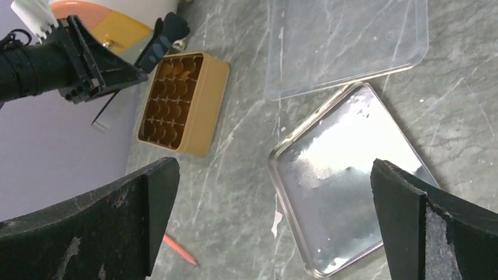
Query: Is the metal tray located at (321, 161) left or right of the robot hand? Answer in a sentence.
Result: The metal tray located at (321, 161) lies to the gripper's right.
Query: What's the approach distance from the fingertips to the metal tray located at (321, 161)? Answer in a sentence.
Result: To be level with the metal tray located at (321, 161), the gripper must still advance 0.166 meters.
